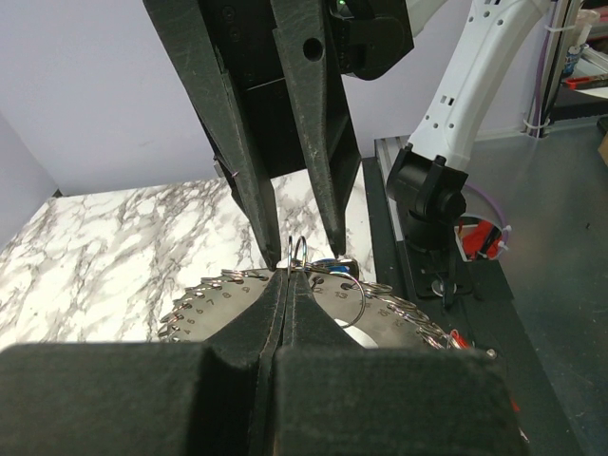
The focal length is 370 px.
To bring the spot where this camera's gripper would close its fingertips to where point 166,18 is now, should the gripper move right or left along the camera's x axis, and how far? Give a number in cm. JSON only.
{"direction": "left", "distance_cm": 4.8}

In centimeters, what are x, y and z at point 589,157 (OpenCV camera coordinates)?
(47.9, -12.7, 62.3)

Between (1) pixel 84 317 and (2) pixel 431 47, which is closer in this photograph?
(1) pixel 84 317

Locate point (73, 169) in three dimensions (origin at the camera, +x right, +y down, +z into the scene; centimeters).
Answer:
(-53.3, -14.4, 84.3)

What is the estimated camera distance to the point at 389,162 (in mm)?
712

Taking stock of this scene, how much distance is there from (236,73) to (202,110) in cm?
2.8

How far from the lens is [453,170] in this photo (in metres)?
0.425

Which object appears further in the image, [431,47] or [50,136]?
[50,136]

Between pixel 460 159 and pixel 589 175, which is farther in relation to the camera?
pixel 589 175

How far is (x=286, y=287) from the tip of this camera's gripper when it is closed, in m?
0.026

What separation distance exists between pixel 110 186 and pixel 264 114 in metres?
0.824

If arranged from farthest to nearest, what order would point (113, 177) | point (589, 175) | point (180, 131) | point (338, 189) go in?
1. point (113, 177)
2. point (180, 131)
3. point (589, 175)
4. point (338, 189)

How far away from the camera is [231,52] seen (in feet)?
0.517

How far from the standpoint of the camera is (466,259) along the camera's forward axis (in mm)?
515

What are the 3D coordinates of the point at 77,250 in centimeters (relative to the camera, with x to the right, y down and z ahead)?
(-41.9, 3.3, 67.5)

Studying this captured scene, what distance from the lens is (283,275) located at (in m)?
0.138

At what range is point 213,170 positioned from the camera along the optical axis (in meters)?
0.827

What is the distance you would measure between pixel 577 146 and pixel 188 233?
70.4 cm

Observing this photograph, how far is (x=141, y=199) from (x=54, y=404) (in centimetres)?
80.8

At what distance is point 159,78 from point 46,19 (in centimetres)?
19.7

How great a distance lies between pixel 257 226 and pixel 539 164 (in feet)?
2.146

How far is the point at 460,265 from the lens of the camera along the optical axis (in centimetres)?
49.6

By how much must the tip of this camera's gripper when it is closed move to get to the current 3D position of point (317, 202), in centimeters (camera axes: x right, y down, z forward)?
(1.1, -3.0, -0.9)

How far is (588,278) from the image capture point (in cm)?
45.4

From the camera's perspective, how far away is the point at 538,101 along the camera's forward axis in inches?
26.08

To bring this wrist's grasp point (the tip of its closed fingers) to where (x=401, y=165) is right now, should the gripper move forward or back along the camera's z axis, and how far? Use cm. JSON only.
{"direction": "forward", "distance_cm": 30.8}

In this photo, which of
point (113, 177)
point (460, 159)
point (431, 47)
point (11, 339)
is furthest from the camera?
point (113, 177)
